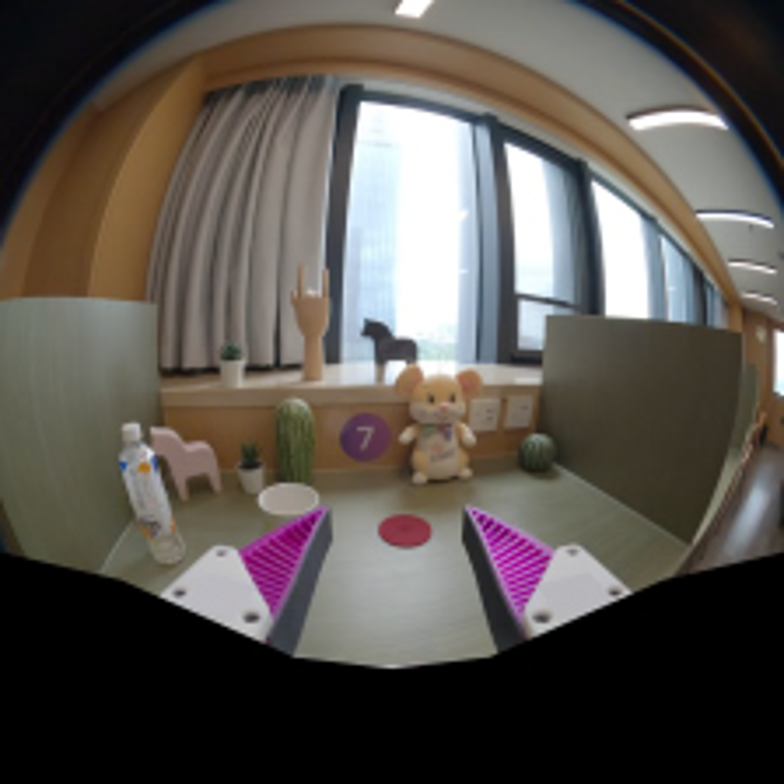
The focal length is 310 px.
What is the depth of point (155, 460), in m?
0.314
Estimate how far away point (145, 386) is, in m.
0.491
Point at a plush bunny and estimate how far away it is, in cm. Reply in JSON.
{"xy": [435, 407], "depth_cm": 62.3}
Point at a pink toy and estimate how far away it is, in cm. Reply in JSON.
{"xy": [197, 460], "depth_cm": 50.9}
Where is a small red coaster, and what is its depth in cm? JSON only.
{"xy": [400, 530], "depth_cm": 48.4}
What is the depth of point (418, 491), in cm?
61.8
